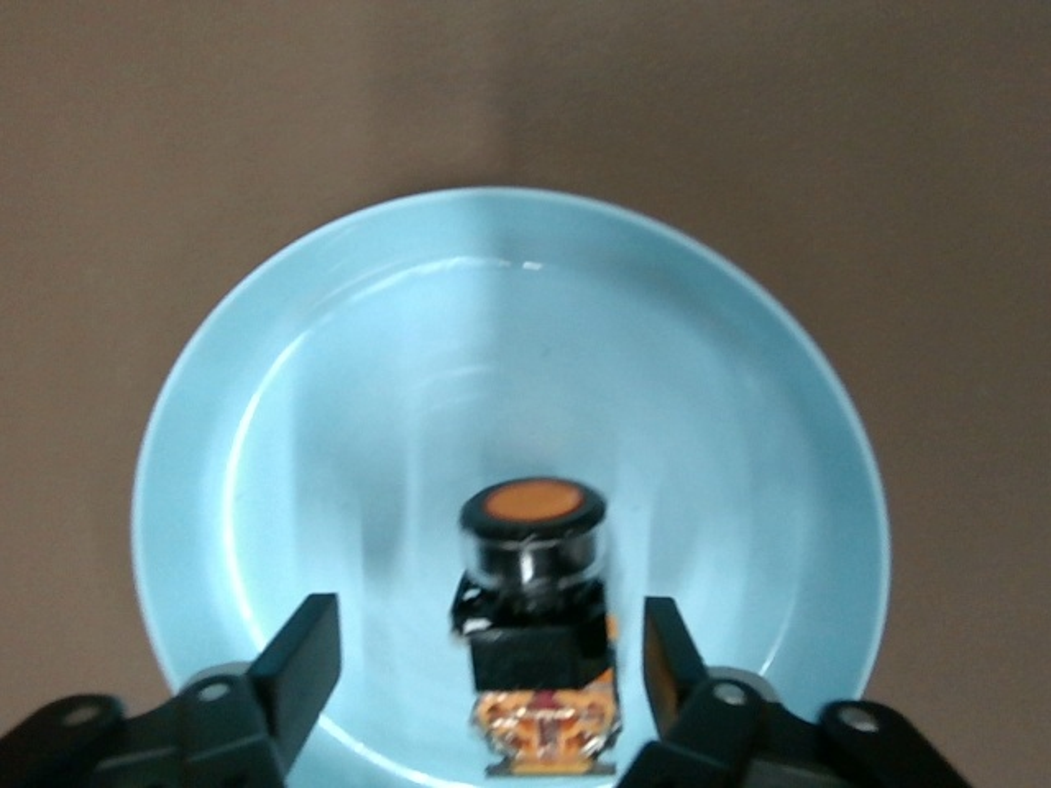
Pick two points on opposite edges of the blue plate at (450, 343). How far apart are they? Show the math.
Physical size ≈ 17.8 cm
Edges: (133, 532), (862, 433)
Size in pixels = sqrt((862 - 133)^2 + (532 - 433)^2) = 736 px
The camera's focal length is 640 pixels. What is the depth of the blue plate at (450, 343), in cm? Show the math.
Depth = focal length * physical size / size in pixels = 640 * 17.8 / 736 = 15.5 cm
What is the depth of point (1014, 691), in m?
0.170
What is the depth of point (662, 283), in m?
0.145
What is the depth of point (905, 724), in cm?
10.1
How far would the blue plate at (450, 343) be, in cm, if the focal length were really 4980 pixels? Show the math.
Depth = focal length * physical size / size in pixels = 4980 * 17.8 / 736 = 120.4 cm
